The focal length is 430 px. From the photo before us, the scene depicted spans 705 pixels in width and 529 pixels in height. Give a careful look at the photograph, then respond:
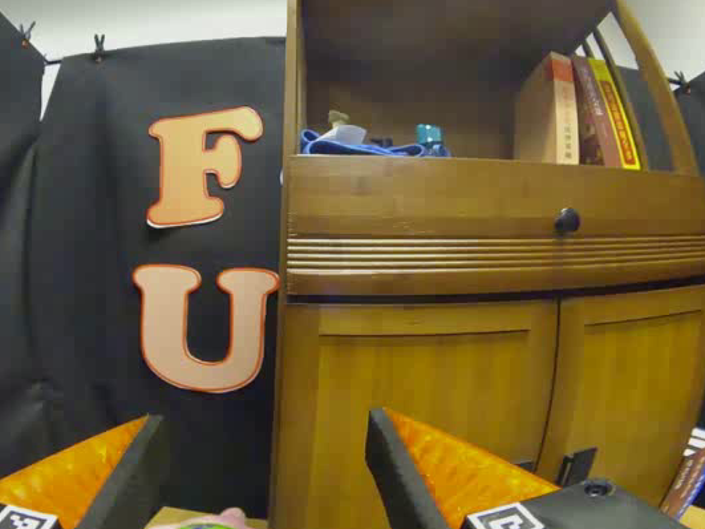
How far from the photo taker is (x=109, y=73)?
2.984ft

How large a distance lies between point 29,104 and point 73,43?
34.1cm

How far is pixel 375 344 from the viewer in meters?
0.368

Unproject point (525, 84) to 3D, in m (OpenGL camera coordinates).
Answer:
(0.375, 0.398, -0.752)

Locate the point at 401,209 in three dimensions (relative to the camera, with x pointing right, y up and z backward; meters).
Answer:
(0.046, 0.056, -0.384)

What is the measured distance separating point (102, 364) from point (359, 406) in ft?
2.446

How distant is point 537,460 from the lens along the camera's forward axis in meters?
0.378

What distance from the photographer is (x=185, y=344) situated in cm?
82.6

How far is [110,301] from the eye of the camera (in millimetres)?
838

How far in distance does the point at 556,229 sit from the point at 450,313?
0.488ft

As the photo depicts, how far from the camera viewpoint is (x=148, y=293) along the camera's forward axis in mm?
832

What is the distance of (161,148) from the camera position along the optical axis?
2.874ft

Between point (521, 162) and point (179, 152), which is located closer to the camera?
point (521, 162)

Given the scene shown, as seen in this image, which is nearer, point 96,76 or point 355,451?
point 355,451

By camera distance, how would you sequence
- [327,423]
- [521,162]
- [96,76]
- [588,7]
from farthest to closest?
[96,76] > [588,7] > [521,162] > [327,423]

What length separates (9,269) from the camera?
0.696 meters

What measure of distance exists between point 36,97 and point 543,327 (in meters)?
1.248
